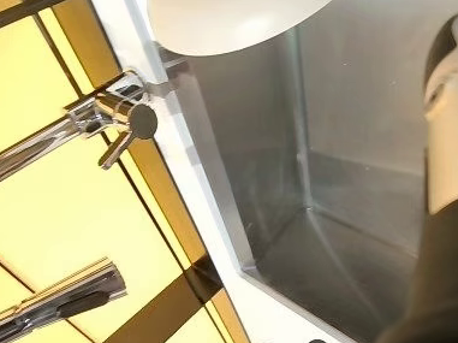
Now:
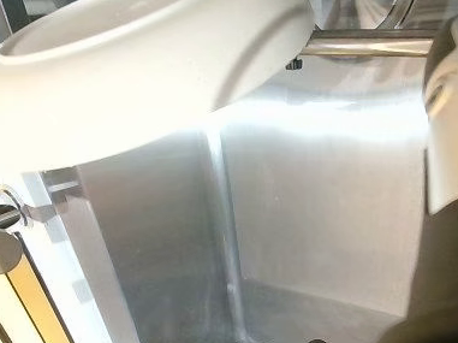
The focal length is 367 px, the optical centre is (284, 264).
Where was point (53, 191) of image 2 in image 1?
[167, 68]
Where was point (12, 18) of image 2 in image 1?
out of view
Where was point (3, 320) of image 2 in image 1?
[132, 181]
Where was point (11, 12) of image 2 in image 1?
out of view
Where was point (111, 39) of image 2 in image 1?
out of view
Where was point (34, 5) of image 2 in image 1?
out of view
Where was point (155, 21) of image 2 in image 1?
out of view
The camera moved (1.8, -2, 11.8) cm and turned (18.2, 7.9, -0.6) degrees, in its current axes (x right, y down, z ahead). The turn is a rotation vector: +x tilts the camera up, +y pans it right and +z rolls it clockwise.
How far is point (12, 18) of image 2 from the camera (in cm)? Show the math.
Same point in image 1: out of view, so can't triangulate
Depth ≈ 26.2 cm
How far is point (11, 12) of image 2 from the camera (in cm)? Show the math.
Same point in image 1: out of view, so can't triangulate
Depth ≈ 26.1 cm
